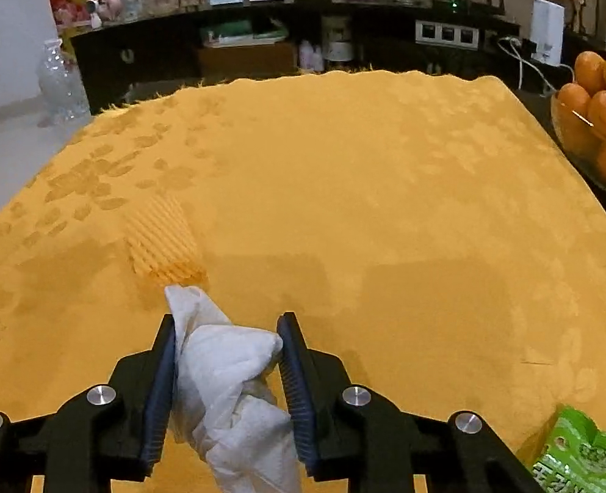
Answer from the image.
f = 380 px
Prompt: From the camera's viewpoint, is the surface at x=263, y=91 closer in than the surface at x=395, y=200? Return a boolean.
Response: false

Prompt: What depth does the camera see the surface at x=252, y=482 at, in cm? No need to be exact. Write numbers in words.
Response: eight centimetres

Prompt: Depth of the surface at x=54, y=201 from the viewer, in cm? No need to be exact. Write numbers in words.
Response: twenty-nine centimetres

